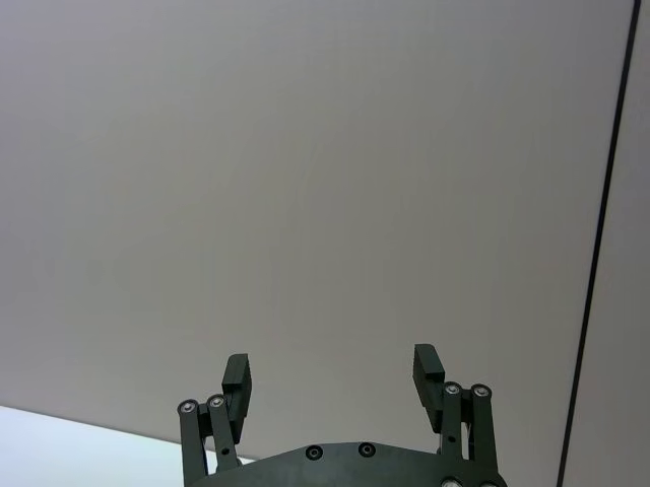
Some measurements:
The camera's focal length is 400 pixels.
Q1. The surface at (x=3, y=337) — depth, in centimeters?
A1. Approximately 52.6 centimeters.

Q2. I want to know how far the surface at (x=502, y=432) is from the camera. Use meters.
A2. 0.394 meters, roughly.

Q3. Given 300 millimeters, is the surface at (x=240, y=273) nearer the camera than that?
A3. no

